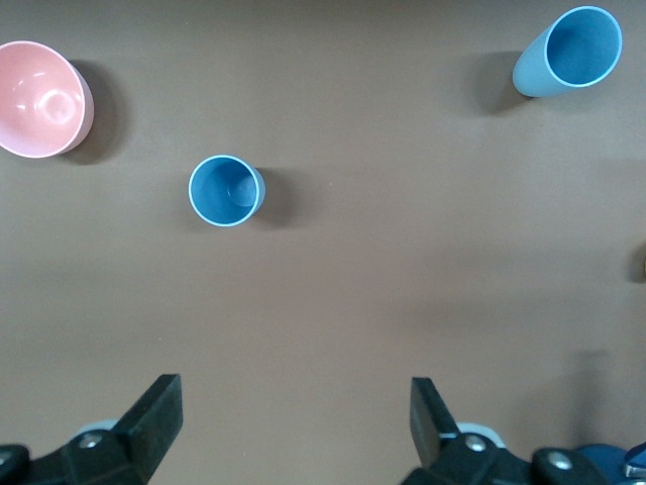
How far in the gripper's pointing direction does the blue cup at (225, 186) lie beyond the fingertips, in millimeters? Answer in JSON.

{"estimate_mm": 374}

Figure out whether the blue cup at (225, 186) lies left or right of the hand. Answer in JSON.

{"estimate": "left"}

